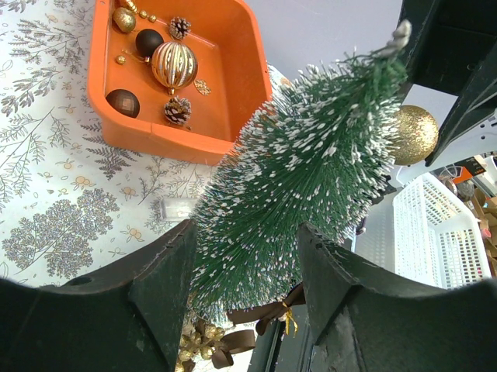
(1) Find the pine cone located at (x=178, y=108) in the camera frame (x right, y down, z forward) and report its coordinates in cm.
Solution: (-11.2, -12.9, 48.0)
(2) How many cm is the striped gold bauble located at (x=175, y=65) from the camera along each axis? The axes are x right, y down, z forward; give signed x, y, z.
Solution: (-12.0, -19.9, 48.4)
